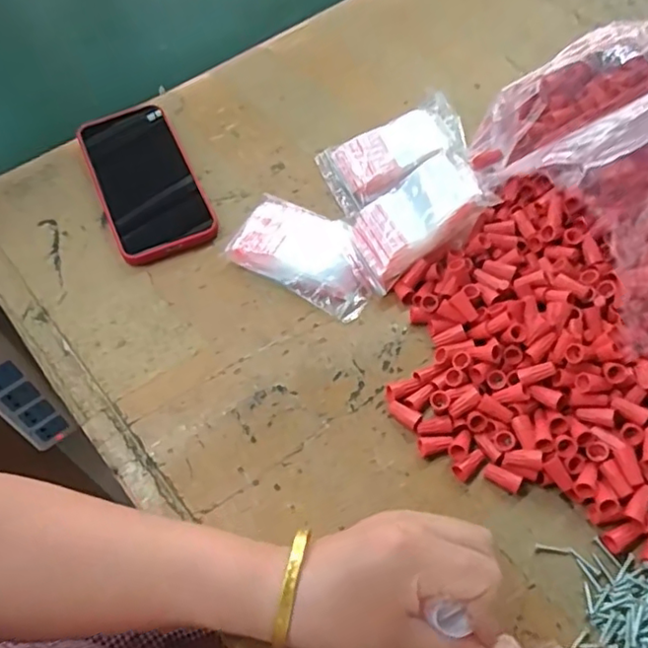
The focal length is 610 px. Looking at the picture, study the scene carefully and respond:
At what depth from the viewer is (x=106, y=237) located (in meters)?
0.502

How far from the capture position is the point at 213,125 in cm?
56.3

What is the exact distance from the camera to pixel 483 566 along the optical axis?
28.3cm

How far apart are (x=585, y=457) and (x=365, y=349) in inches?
6.18

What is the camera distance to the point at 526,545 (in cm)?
35.8

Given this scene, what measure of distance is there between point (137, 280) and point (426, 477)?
0.265 meters

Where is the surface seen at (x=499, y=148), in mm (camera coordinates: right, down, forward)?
(129, -128, 455)

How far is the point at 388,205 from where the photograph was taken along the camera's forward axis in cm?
46.6

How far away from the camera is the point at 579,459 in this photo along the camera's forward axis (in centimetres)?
37.2

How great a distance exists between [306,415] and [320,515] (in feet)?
0.221

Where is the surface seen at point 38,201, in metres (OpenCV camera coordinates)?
(-0.247, -0.106, 0.525)

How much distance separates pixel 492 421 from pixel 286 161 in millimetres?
293

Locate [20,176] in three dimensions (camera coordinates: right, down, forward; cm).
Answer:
(-27.3, -13.2, 54.3)

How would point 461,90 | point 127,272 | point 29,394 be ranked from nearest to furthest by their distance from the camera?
point 127,272
point 461,90
point 29,394

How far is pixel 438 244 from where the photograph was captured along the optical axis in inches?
17.74

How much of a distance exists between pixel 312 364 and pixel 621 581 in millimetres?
228

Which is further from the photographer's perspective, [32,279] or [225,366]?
[32,279]

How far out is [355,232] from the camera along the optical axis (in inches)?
18.70

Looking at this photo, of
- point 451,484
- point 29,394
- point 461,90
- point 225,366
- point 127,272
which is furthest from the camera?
point 29,394

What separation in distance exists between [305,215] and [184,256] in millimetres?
102

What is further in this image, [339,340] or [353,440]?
[339,340]

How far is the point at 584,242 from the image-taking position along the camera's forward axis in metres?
0.434

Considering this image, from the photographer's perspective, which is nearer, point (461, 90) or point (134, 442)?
point (134, 442)
